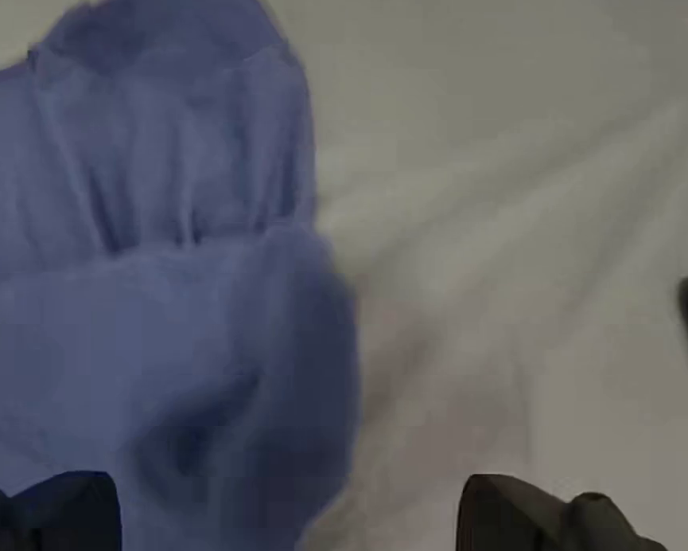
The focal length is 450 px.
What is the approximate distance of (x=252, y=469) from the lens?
5.98 inches

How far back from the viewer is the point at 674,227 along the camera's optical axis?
8.55 inches

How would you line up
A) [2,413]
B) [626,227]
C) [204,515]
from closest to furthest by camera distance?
[204,515]
[2,413]
[626,227]

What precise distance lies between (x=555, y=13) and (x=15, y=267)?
0.44 m

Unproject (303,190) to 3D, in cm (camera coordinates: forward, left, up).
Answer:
(23.0, 2.1, 4.4)

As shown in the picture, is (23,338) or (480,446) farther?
(23,338)

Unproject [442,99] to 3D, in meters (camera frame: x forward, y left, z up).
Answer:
(0.261, -0.062, 0.107)

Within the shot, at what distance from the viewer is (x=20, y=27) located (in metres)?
0.36

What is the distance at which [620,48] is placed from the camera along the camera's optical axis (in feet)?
0.97

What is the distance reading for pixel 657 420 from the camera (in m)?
0.17

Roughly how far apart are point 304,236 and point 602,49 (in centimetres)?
29.0

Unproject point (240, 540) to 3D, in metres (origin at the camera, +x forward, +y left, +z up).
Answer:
(0.142, 0.035, -0.095)

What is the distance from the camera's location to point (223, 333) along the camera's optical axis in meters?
0.18

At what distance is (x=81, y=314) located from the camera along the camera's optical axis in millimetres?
204

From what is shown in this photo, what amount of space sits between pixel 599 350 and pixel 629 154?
5.31 inches

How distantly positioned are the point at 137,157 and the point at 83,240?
0.189ft

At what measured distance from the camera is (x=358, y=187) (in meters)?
0.23

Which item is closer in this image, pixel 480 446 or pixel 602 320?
pixel 480 446

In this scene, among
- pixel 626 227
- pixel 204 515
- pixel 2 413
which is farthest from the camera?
pixel 626 227

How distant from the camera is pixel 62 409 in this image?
185 millimetres

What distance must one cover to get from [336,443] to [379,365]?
37mm

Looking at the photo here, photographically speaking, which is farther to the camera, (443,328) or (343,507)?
(443,328)

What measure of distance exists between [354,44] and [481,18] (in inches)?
4.48
